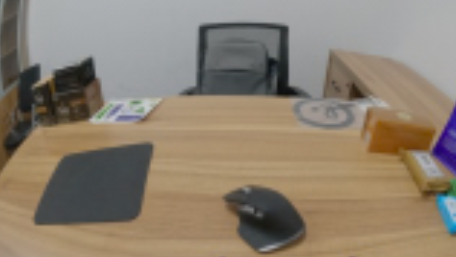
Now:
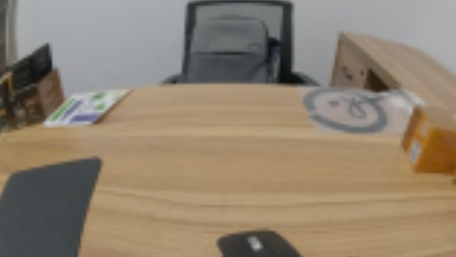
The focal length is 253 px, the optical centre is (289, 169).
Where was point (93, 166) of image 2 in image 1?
[147, 148]
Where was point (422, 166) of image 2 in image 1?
[373, 147]
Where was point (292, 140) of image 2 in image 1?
[284, 132]
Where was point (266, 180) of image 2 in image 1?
[267, 154]
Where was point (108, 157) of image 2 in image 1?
[157, 142]
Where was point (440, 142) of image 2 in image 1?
[383, 130]
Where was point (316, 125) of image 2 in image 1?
[300, 123]
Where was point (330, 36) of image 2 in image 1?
[322, 54]
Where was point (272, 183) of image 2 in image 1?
[270, 156]
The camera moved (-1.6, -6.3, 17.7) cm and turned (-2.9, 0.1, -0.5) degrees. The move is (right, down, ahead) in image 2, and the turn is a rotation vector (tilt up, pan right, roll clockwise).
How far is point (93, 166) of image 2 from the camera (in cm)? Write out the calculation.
Same point in image 1: (147, 148)
Lens distortion: too large to triangulate
Estimated depth ≈ 27.0 cm
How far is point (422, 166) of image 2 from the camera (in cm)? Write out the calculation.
Same point in image 1: (373, 147)
Lens distortion: too large to triangulate
Estimated depth ≈ 32.7 cm
